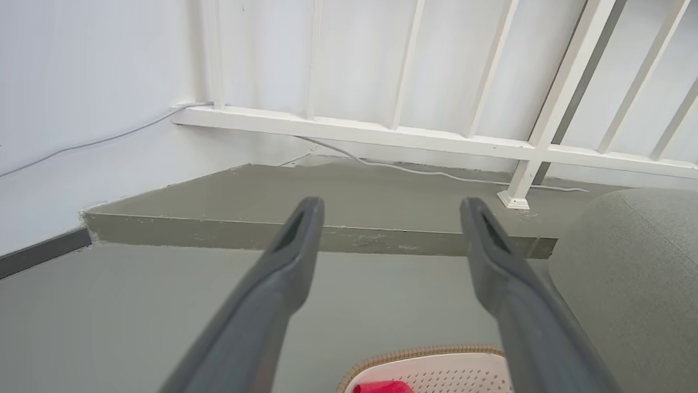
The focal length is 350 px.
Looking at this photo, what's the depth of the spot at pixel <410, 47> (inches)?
Approximately 26.9 in
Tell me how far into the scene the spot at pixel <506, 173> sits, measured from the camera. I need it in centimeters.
Approximately 110.1 cm
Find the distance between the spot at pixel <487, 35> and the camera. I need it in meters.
Approximately 0.905 m
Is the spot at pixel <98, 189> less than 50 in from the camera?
Yes
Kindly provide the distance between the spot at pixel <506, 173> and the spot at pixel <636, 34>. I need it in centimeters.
Approximately 52.2 cm
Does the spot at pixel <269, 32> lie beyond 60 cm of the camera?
Yes
